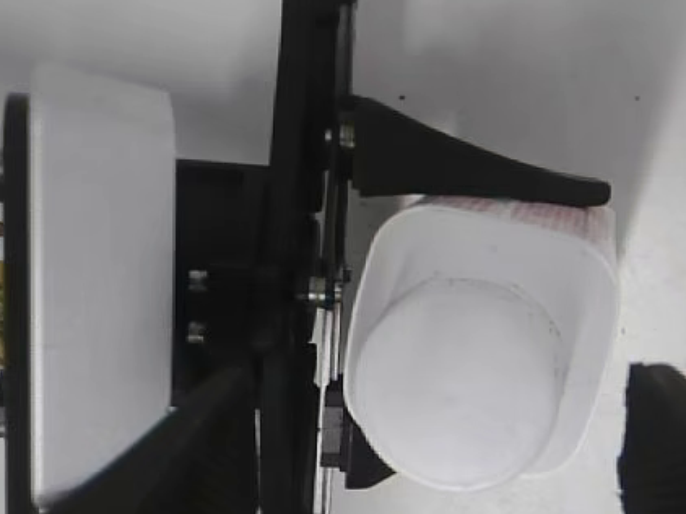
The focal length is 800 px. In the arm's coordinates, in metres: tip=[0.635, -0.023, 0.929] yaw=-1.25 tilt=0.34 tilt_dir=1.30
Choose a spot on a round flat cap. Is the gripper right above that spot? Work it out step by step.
Round flat cap: pixel (462, 363)
Going straight down, the gripper lands at: (478, 365)
Gap right in the image ≈ -0.003 m
Gap up in the image ≈ 0.000 m
Image right, in the arm's axes = (cos(yaw), sin(yaw)) = (cos(-1.25), sin(-1.25)) = (0.315, -0.949)
Image up, in the arm's axes = (-sin(yaw), cos(yaw)) = (0.949, 0.315)
Move = gap right × image right + gap up × image up = -0.003 × (0.315, -0.949) + 0.000 × (0.949, 0.315) = (-0.001, 0.003) m
New position = tip + move = (0.635, -0.023) + (-0.001, 0.003) = (0.634, -0.020) m
Length of the move = √((-0.001)² + 0.003²) = 0.003 m
Lined up (within 0.02 m)? 0.003 < 0.02, so yes
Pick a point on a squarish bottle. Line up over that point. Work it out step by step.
Squarish bottle: pixel (568, 265)
Going straight down, the gripper lands at: (478, 365)
Gap right in the image ≈ 0.013 m
Gap up in the image ≈ 0.013 m
Image right, in the arm's axes = (cos(yaw), sin(yaw)) = (cos(-1.25), sin(-1.25)) = (0.315, -0.949)
Image up, in the arm's axes = (-sin(yaw), cos(yaw)) = (0.949, 0.315)
Move = gap right × image right + gap up × image up = 0.013 × (0.315, -0.949) + 0.013 × (0.949, 0.315) = (0.016, -0.008) m
New position = tip + move = (0.635, -0.023) + (0.016, -0.008) = (0.651, -0.031) m
Length of the move = √(0.016² + (-0.008)²) = 0.018 m
Lined up already (within 0.02 m)? 0.018 < 0.02, so yes
